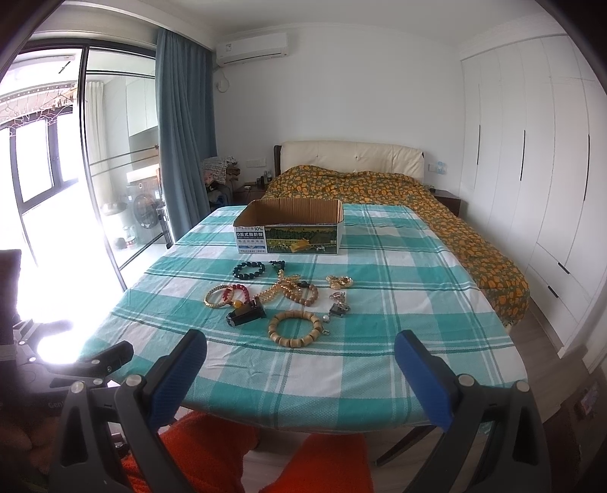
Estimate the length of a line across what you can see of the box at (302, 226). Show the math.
True size ≈ 28.4 cm
Edges: (233, 226), (343, 226)
Size in pixels = 343 − 233 = 110 px
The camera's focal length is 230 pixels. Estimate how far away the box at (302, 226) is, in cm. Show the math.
Depth = focal length × true size ÷ size in pixels = 230 × 28.4 ÷ 110 = 59.4 cm
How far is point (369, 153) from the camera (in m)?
2.254
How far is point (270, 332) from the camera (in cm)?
37.2
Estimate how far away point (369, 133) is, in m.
2.275
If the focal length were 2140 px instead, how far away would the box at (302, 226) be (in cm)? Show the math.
Depth = focal length × true size ÷ size in pixels = 2140 × 28.4 ÷ 110 = 552.5 cm
